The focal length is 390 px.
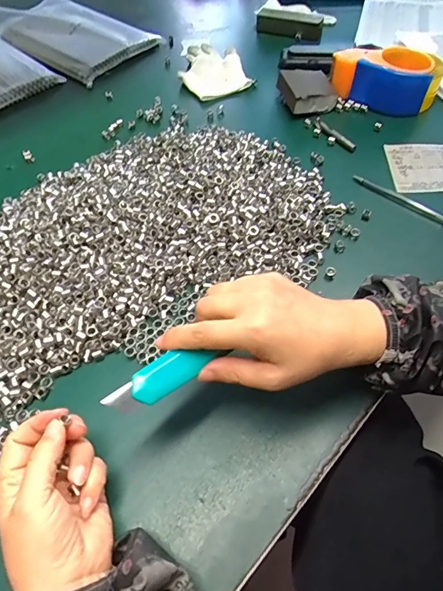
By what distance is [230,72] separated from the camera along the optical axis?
2.073 feet

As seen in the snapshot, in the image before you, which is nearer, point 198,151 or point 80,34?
point 198,151

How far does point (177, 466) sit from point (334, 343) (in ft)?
0.529

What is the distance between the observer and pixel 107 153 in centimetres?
53.4

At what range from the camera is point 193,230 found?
16.91 inches

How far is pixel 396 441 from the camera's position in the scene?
35.4 cm

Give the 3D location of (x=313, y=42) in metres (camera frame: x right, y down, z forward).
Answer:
(0.173, -0.474, 0.709)

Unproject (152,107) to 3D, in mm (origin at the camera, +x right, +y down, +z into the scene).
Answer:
(-107, -292, 595)

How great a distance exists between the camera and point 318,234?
1.407 ft

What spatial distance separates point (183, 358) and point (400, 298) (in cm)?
16.5

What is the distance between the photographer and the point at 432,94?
55.7 centimetres

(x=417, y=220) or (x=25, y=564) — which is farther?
(x=417, y=220)

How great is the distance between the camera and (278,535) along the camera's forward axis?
288 millimetres

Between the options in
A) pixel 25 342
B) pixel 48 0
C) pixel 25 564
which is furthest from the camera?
pixel 48 0

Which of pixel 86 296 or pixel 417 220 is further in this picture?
pixel 417 220

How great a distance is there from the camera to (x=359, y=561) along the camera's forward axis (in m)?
0.320

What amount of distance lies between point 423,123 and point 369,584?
580 millimetres

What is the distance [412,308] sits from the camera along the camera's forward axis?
0.896 feet

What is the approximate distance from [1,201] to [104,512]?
15.81 inches

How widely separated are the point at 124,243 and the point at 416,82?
0.444 metres

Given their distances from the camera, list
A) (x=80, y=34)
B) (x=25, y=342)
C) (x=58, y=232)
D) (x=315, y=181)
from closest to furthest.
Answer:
(x=25, y=342) < (x=58, y=232) < (x=315, y=181) < (x=80, y=34)

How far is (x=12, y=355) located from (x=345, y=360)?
0.296m

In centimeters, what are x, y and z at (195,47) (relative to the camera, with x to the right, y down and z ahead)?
(-4.7, -44.9, 68.8)
